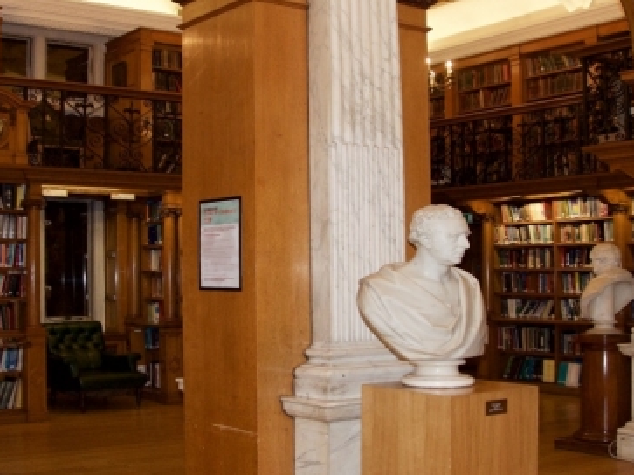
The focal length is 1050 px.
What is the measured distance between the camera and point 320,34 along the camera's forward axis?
14.5 feet

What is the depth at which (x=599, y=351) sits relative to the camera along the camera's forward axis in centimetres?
809

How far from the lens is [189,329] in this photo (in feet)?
15.2

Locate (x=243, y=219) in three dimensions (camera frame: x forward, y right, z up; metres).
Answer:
(4.32, -0.30, 0.08)

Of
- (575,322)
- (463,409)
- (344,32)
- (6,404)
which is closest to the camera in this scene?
(463,409)

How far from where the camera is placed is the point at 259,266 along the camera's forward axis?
4256 millimetres

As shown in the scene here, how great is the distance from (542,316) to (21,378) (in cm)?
591

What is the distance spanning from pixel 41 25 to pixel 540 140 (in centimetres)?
616

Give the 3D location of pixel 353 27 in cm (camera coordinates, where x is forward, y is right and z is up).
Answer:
(443, 15, 89)

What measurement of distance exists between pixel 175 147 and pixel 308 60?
786cm

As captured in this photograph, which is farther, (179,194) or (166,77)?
(166,77)

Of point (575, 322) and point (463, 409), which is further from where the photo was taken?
point (575, 322)

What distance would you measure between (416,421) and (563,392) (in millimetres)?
8510

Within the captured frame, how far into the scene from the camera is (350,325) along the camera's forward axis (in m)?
4.33

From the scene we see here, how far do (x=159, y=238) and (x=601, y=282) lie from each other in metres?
5.20

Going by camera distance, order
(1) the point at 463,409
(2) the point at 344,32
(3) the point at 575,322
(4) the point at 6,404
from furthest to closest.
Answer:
(3) the point at 575,322
(4) the point at 6,404
(2) the point at 344,32
(1) the point at 463,409

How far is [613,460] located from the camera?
769 cm

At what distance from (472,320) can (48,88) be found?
24.3ft

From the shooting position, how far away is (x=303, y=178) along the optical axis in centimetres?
437

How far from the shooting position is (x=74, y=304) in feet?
40.0

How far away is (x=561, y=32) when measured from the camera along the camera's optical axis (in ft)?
42.1

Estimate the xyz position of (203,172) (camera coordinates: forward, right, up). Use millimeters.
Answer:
(4570, -496, 286)

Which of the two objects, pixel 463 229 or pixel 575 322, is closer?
pixel 463 229
